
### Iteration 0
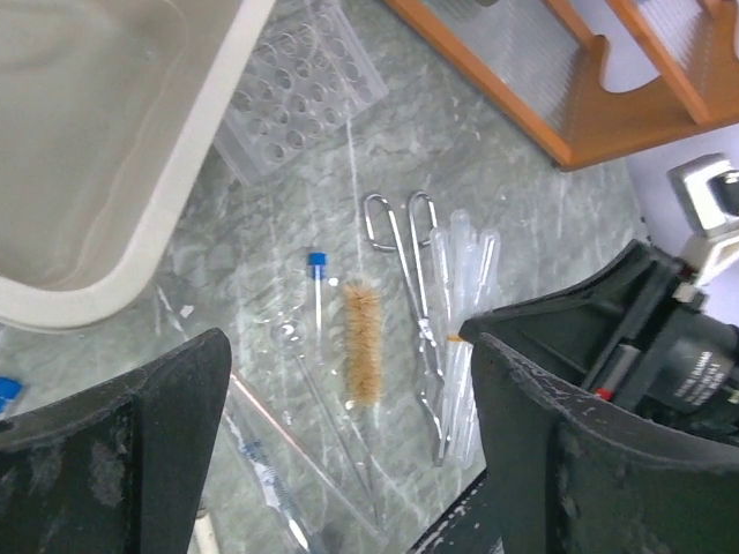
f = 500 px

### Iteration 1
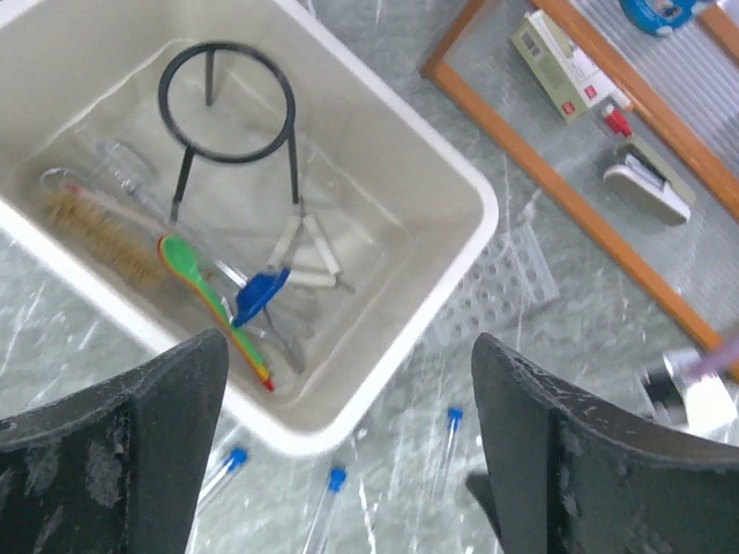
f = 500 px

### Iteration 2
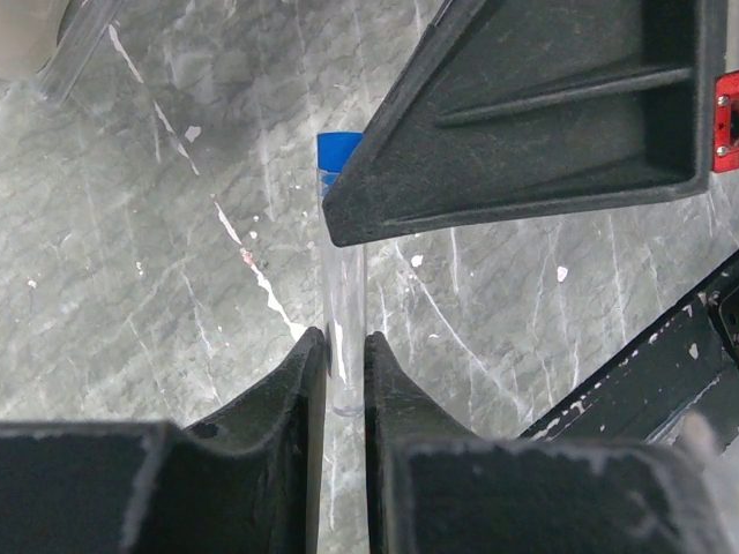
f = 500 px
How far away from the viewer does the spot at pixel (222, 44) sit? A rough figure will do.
0.26m
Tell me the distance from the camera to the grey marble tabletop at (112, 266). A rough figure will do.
0.24m
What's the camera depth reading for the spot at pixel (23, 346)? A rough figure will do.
0.23m
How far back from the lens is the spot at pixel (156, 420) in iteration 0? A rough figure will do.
0.10m
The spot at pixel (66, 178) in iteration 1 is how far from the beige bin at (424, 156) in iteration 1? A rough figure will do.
0.26m
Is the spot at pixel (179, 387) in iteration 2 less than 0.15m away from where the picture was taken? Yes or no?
no
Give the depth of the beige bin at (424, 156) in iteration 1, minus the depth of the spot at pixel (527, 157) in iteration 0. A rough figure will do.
-0.20m
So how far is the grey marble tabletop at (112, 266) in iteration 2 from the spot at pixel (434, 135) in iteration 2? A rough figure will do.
0.20m
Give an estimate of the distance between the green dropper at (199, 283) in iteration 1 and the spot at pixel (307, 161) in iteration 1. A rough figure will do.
0.14m
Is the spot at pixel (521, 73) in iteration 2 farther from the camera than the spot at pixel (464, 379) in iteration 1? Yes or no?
no
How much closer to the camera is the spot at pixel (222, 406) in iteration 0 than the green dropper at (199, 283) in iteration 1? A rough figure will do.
0.23m
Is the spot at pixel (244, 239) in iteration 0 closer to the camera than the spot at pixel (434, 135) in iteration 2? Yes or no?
no
